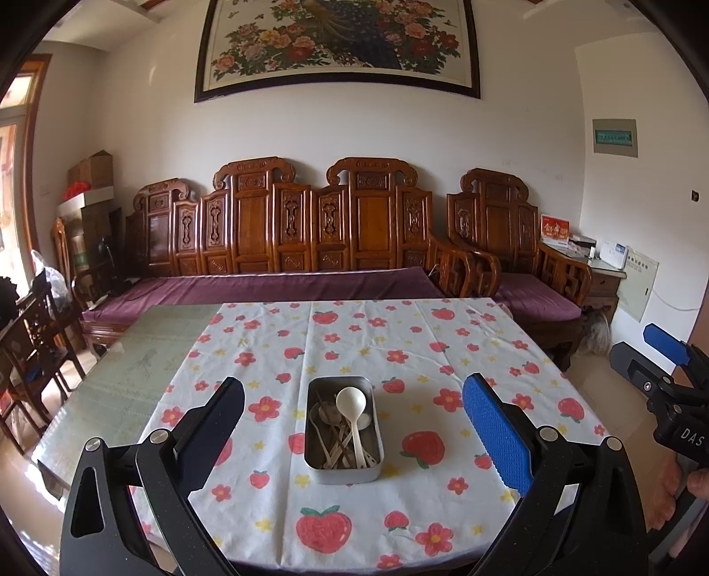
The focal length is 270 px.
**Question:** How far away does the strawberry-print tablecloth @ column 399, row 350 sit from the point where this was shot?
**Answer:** 27.5 inches

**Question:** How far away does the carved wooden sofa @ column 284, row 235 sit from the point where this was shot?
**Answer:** 59.3 inches

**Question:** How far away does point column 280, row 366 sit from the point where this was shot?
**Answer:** 24.9 inches

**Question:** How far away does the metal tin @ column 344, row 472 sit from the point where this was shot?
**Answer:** 13.6 inches

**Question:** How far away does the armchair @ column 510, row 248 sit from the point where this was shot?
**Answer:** 61.1 inches

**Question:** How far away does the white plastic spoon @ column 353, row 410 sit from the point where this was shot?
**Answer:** 18.9 inches

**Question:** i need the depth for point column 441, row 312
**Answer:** 34.7 inches

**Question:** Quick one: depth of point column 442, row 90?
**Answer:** 48.2 inches

